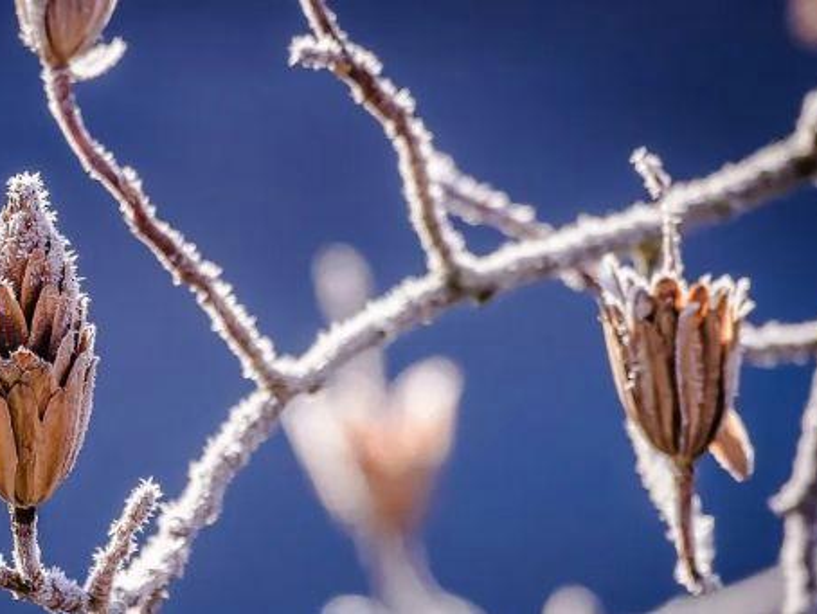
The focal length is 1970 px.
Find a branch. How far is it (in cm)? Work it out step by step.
Location: (164, 238)
Edges: (42, 76), (283, 386)
Size in the image = √((283 - 42)² + (386 - 76)²) = 393 px
True size ≈ 6.1 cm
Distance = focal length · true size / size in the image = 1970 · 6.1 / 393 = 30.6 cm
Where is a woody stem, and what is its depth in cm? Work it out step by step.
Location: (686, 521)
Edges: (681, 463), (695, 584)
Size in the image = √((695 - 681)² + (584 - 463)²) = 122 px
True size ≈ 1.8 cm
Distance = focal length · true size / size in the image = 1970 · 1.8 / 122 = 29.1 cm
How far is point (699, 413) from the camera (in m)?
0.29
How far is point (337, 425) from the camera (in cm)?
31.7
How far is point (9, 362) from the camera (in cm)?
26.3
